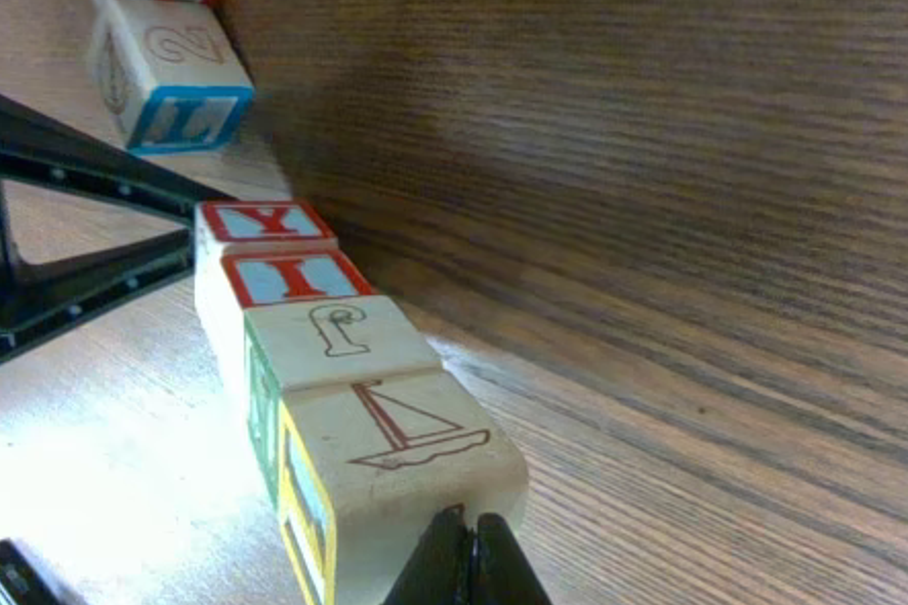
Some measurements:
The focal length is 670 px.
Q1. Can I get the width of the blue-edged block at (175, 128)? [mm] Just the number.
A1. 29

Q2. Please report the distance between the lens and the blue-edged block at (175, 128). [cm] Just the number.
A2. 19.0

